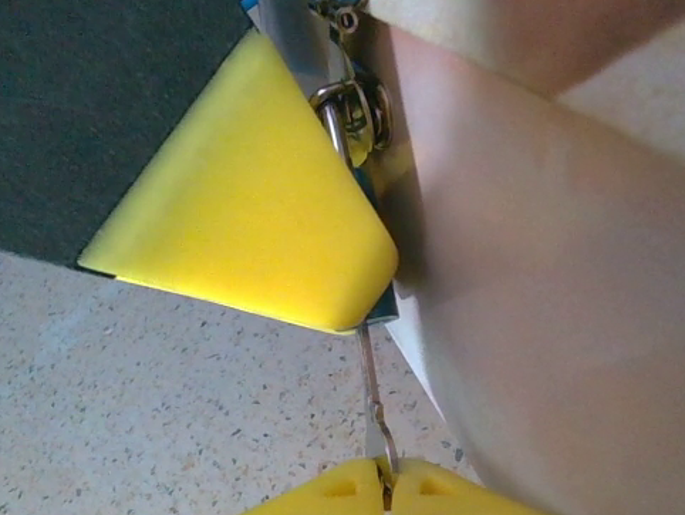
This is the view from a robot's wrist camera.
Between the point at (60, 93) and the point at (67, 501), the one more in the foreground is the point at (60, 93).
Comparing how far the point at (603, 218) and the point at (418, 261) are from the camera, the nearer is the point at (603, 218).
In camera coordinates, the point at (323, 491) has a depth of 3.1 inches.
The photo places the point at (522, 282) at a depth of 2.7 inches.
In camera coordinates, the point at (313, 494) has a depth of 3.0 inches.
